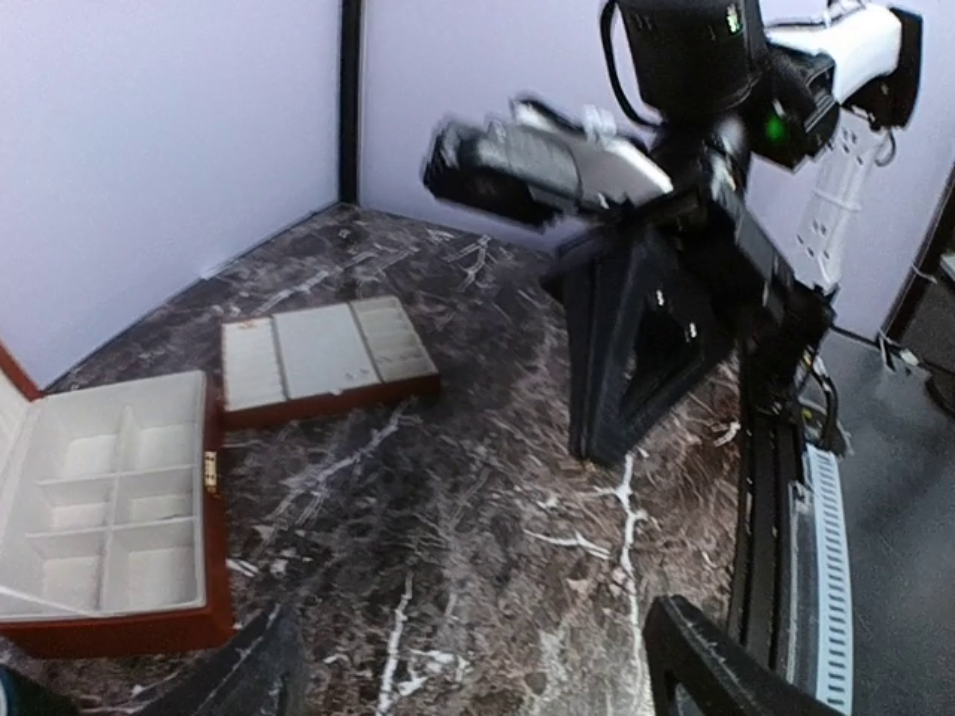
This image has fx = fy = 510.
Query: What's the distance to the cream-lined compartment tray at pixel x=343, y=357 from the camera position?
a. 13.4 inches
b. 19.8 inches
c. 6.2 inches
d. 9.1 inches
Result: b
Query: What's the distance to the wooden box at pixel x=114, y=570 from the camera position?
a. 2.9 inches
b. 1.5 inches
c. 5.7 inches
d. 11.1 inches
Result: d
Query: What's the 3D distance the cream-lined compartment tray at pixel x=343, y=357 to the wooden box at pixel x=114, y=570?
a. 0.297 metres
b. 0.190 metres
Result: a
